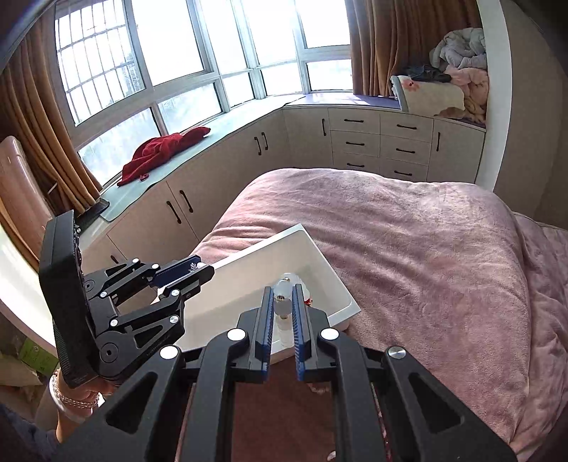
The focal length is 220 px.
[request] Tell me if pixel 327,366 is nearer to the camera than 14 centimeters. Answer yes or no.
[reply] yes
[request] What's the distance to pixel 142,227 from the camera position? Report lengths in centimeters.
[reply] 79.9 centimeters
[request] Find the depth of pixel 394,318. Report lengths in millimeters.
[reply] 318 millimeters
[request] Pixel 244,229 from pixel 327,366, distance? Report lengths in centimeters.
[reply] 50.5 centimeters
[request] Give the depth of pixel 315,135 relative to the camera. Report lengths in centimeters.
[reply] 148.0 centimeters
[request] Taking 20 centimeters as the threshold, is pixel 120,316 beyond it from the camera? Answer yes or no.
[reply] no
